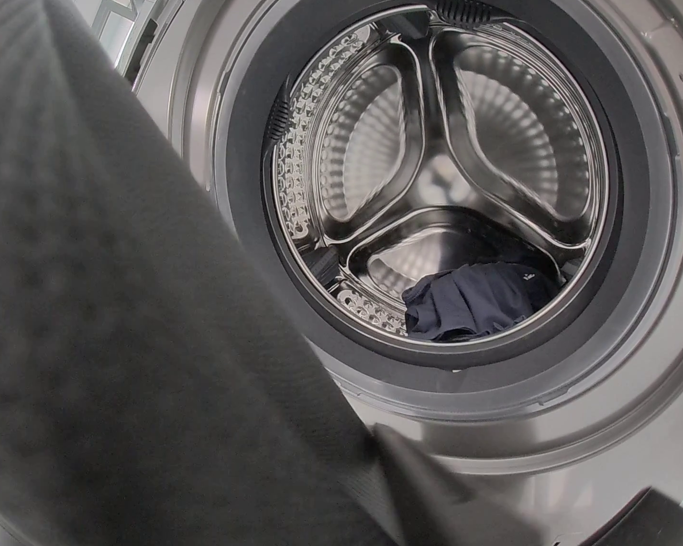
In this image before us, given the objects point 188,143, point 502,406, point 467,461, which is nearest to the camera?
point 502,406

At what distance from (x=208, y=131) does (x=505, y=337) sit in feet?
1.024

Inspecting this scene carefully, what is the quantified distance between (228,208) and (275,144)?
0.287 ft

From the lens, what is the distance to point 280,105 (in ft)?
0.664

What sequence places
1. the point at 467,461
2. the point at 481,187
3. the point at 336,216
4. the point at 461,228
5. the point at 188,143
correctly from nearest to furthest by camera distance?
1. the point at 467,461
2. the point at 188,143
3. the point at 481,187
4. the point at 461,228
5. the point at 336,216

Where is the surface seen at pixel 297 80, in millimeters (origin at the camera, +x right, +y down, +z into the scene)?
(-34, -179, 195)

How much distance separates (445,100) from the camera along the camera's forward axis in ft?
1.076

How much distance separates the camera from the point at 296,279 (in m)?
0.266

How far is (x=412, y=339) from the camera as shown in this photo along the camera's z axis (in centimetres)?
25.0

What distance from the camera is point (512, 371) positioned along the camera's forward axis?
15.3 centimetres

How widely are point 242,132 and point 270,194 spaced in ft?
0.262

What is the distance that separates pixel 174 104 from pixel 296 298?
23.9 centimetres

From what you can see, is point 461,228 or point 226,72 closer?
point 226,72

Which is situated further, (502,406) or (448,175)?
(448,175)

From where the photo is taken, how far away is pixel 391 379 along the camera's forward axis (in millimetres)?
198

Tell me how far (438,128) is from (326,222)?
272mm

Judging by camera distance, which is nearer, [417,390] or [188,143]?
[417,390]

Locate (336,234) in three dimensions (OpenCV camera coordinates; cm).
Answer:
(-0.9, -8.0, 51.0)

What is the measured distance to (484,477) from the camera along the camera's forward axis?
0.157m

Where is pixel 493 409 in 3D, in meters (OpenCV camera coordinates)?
(0.107, 0.090, 0.144)

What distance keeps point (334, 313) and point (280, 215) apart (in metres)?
0.126

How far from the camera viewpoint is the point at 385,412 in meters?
0.195

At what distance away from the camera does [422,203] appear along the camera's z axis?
1.303 ft
